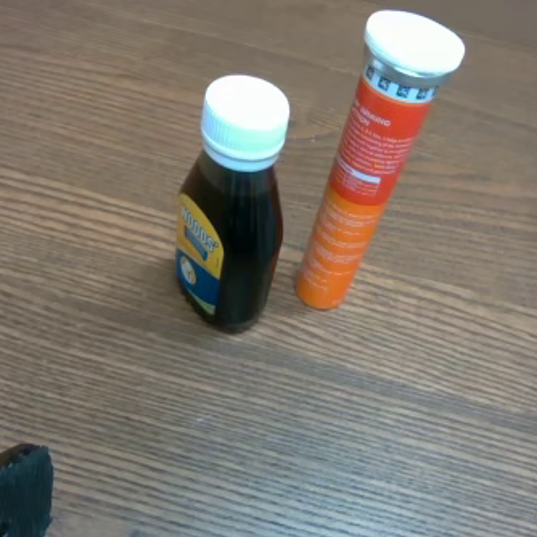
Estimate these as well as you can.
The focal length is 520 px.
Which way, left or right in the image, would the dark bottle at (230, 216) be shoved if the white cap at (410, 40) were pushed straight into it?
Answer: left
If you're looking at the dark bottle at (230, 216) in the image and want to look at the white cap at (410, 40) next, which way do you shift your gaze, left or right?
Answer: right
